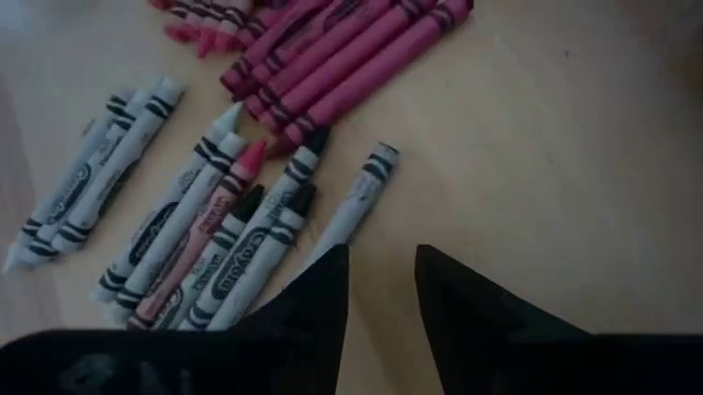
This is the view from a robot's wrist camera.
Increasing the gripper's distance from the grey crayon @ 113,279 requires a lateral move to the right.
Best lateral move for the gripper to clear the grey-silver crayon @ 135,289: right.
